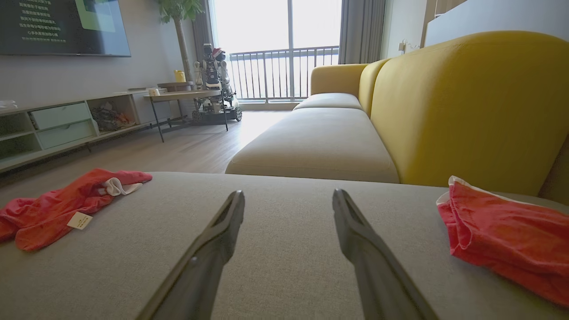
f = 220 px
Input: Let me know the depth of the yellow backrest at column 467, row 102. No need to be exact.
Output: approx. 49 cm
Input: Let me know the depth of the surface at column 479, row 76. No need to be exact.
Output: approx. 47 cm
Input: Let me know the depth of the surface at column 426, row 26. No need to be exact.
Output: approx. 145 cm
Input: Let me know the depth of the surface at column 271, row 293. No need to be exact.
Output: approx. 24 cm
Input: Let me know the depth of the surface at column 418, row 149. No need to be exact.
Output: approx. 59 cm
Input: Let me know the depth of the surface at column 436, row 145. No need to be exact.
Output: approx. 55 cm
